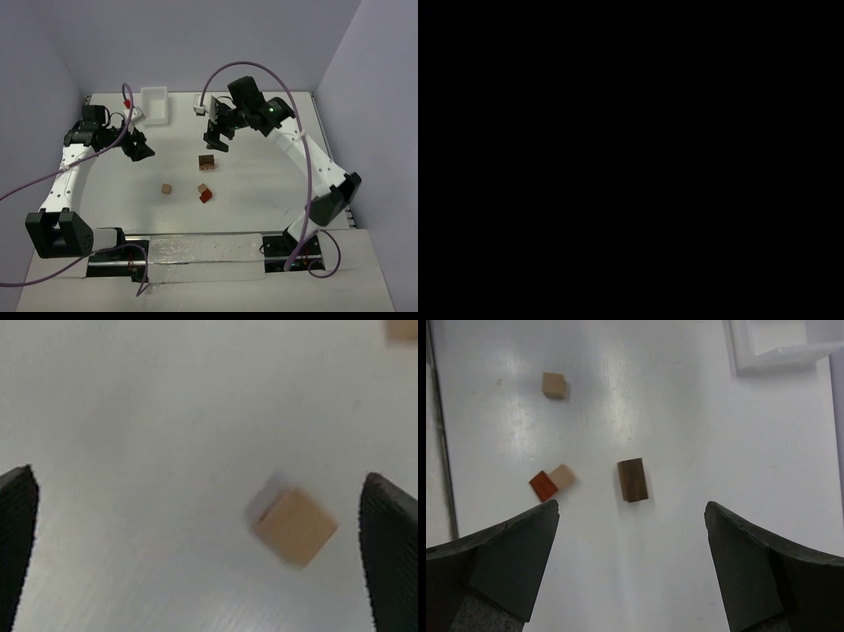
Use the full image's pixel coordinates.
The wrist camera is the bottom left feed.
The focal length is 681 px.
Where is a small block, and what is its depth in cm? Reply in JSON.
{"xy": [293, 518], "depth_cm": 34.0}
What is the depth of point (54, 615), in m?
0.337
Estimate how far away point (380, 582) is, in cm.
12.9
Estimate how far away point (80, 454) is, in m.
0.351
